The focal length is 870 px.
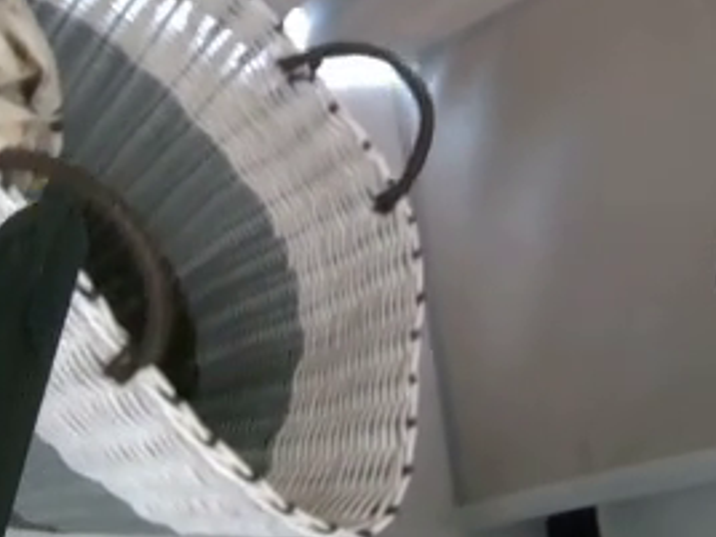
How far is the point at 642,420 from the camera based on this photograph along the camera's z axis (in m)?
1.110

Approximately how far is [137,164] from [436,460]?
0.679 meters

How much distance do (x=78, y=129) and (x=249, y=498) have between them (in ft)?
1.410

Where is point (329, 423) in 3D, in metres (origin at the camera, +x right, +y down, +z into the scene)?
(-0.022, 0.120, 0.677)

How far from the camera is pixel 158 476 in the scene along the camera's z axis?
53.7 cm

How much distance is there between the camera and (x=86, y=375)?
1.602ft

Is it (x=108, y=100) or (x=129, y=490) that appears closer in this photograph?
(x=129, y=490)

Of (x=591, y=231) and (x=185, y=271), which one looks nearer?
(x=185, y=271)

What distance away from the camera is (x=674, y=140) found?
1166mm

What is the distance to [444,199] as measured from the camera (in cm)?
142.3

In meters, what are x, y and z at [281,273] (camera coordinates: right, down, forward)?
(-0.070, 0.004, 0.783)

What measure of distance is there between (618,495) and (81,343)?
2.705 feet

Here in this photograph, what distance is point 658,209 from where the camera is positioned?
1.159 meters

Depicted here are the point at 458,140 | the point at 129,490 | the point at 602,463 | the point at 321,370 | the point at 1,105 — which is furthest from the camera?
the point at 458,140

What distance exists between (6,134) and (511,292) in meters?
0.955

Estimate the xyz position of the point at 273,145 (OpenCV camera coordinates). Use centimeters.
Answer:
(-7.1, -10.3, 71.7)

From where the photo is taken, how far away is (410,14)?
1.338m

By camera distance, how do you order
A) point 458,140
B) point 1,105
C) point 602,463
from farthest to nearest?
point 458,140
point 602,463
point 1,105

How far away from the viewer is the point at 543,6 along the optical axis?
1363mm

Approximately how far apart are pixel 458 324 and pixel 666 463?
388 millimetres

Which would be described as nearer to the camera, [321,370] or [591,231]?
[321,370]

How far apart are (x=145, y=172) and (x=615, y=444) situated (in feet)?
2.289

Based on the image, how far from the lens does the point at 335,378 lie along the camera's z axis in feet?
2.291
